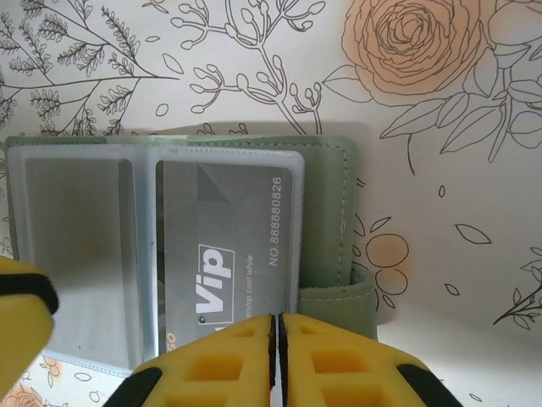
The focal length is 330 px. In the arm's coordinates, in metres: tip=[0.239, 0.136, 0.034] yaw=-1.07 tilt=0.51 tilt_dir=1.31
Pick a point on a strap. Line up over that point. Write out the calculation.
Strap: pixel (347, 307)
Going straight down, the gripper lands at: (289, 315)
Gap right in the image ≈ 0.018 m
Gap up in the image ≈ 0.003 m
Image right, in the arm's axes = (cos(yaw), sin(yaw)) = (cos(-1.07), sin(-1.07)) = (0.480, -0.877)
Image up, in the arm's axes = (-sin(yaw), cos(yaw)) = (0.877, 0.480)
Move = gap right × image right + gap up × image up = 0.018 × (0.480, -0.877) + 0.003 × (0.877, 0.480) = (0.011, -0.014) m
Target = tip + move = (0.239, 0.136) + (0.011, -0.014) = (0.250, 0.122) m
Distance to move = √(0.011² + (-0.014)²) = 0.018 m
Lined up to begin with (within 0.02 m)? 0.018 < 0.02, so yes
